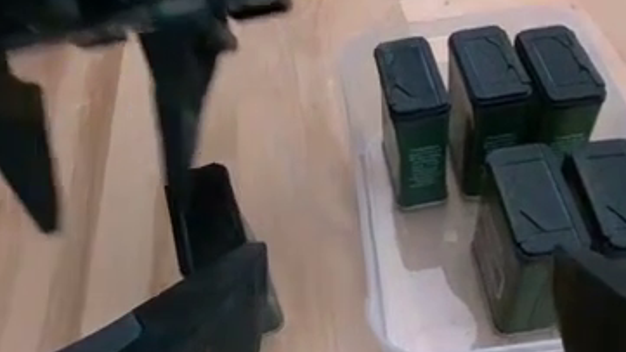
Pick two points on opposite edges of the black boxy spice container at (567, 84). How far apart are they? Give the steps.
Actual span ≈ 3.4 cm
Edges: (534, 92), (603, 82)
Apparent span = √((603 - 534)² + (92 - 82)²) = 70 px
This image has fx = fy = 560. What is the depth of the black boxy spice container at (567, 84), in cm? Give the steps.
Distance = focal length × actual span / apparent span = 560 × 3.4 / 70 = 27.2 cm
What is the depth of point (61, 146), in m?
0.403
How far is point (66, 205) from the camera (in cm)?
36.9
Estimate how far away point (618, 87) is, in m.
0.389
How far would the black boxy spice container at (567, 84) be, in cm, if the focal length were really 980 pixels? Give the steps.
Distance = focal length × actual span / apparent span = 980 × 3.4 / 70 = 47.6 cm
